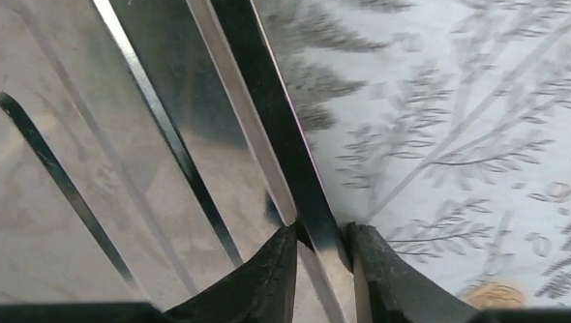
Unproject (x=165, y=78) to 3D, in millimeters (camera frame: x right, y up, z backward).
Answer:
(-36, 25, -134)

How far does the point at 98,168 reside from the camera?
14.9cm

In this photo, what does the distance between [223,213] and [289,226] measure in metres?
0.029

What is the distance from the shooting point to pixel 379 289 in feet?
0.271

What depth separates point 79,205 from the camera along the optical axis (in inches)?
6.13

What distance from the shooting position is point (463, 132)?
0.129 meters

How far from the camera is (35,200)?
0.514 ft

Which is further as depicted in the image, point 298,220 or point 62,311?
point 298,220

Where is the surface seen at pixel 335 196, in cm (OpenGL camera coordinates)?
(1.8, -1.2, -14.4)

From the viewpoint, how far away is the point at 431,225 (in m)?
0.144

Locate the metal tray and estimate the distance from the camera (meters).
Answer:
[70, 140], 0.146 meters

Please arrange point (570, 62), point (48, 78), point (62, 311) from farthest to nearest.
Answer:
point (48, 78), point (570, 62), point (62, 311)

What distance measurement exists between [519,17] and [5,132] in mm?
164

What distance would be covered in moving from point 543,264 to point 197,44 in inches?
5.65

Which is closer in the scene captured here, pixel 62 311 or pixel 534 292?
pixel 62 311

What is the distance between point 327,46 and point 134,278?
11.4 cm

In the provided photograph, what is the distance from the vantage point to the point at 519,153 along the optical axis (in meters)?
0.129

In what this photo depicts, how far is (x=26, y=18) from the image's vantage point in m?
0.132
